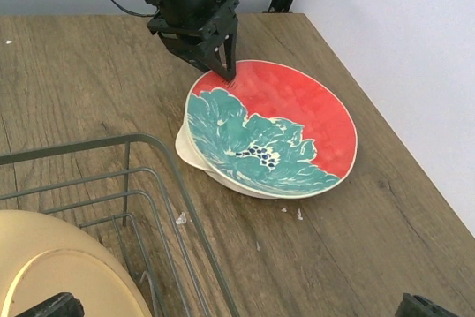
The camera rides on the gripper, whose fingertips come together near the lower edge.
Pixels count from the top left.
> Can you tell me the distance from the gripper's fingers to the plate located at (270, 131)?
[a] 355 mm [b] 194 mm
a
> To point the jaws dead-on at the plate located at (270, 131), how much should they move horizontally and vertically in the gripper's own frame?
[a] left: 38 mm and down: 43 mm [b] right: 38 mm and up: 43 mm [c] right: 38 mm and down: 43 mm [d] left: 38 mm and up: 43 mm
c
